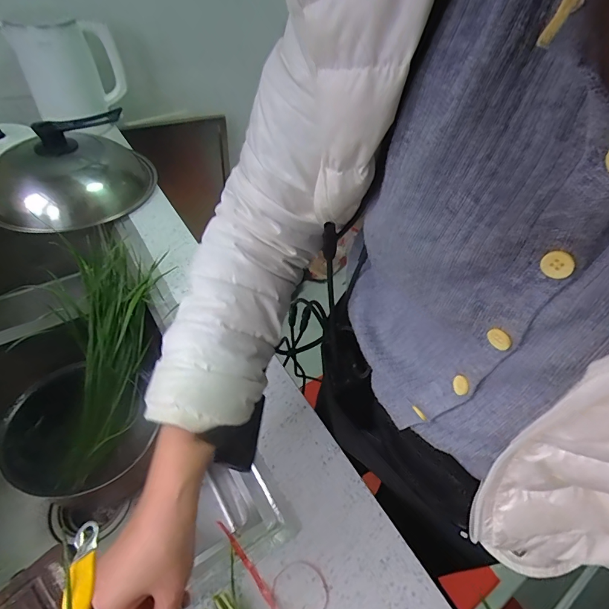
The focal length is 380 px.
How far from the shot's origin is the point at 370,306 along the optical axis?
1.068 ft

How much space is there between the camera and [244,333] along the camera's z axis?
30.9 centimetres

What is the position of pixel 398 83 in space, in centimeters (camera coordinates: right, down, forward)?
(4.6, -10.9, 18.5)

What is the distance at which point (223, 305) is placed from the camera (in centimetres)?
30.0

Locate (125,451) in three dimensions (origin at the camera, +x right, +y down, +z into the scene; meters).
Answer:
(-0.281, 0.231, 0.591)

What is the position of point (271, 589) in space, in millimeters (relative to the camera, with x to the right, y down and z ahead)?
(-32, 273, 360)

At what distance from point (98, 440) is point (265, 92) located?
553 millimetres

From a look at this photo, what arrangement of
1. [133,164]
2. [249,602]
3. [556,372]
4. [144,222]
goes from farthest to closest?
[133,164] → [144,222] → [249,602] → [556,372]

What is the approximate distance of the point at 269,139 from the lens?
0.27m

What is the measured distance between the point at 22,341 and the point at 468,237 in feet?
1.96

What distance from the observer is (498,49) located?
0.16 m

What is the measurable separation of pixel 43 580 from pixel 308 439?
0.28 m

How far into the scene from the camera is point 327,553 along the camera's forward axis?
383mm

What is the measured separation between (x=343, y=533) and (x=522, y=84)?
41.2 centimetres

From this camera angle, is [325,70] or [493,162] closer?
[493,162]

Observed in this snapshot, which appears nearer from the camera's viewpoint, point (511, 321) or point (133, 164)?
point (511, 321)

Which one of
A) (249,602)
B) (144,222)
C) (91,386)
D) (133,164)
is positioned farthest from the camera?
(133,164)

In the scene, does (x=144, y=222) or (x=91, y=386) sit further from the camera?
(x=144, y=222)

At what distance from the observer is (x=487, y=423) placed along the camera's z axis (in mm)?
226

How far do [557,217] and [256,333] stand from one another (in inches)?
8.84

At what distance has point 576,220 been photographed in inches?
6.02

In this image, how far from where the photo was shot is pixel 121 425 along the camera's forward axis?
1.931ft

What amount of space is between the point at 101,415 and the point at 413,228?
0.56 m
